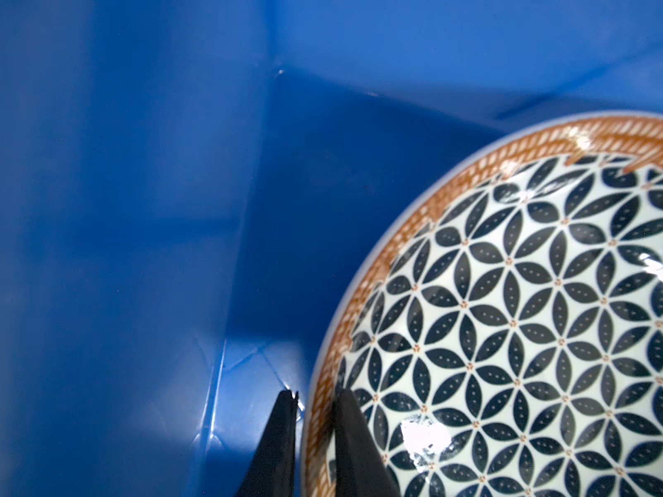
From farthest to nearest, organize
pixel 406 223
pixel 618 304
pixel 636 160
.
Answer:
pixel 618 304, pixel 636 160, pixel 406 223

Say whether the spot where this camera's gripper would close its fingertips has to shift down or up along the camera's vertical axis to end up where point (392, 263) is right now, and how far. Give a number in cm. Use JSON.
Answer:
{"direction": "up", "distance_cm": 4.6}

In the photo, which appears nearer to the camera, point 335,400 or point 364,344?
point 335,400

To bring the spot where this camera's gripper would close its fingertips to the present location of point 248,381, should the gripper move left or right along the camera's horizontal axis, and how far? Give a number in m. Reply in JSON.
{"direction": "left", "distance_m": 0.030}

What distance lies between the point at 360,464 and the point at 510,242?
0.345ft

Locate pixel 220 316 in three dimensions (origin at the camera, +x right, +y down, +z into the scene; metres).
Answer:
(-0.046, 0.026, 0.113)

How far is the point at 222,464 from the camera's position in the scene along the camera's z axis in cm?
12.1

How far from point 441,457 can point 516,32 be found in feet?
0.494

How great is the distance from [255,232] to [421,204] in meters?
0.066

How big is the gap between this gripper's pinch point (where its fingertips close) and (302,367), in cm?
3.1

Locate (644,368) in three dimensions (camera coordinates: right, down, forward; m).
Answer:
(0.146, 0.053, 0.140)

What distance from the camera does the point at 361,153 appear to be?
119 millimetres

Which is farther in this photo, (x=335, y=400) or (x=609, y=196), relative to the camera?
(x=609, y=196)

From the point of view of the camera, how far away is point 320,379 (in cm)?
8.2

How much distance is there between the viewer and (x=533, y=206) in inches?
4.76

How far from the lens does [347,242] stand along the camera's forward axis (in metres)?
0.122

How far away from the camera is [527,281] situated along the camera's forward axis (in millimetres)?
131

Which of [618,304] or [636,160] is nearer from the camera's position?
[636,160]

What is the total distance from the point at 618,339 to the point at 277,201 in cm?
16.9

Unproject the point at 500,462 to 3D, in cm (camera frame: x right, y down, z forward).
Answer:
(7.8, 9.3, 13.5)

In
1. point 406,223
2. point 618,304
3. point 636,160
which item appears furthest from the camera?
point 618,304

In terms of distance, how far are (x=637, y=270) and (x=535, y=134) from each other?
0.091 meters

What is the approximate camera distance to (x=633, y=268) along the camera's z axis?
133mm

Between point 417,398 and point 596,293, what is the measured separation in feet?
0.308

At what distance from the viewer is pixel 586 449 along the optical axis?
14.1 cm

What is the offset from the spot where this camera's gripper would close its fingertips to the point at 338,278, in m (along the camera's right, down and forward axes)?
(0.010, -0.039, 0.029)

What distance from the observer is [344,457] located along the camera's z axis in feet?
0.224
